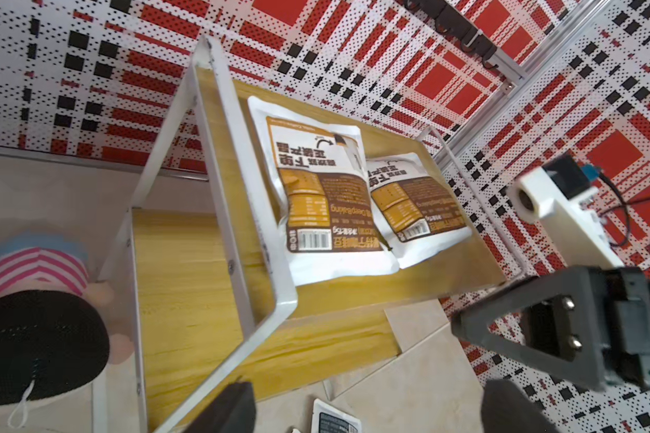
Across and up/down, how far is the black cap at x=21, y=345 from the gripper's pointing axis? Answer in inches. Left 11.3 in and down 5.6 in
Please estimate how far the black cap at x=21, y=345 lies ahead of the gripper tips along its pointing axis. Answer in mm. Roughly 146 mm
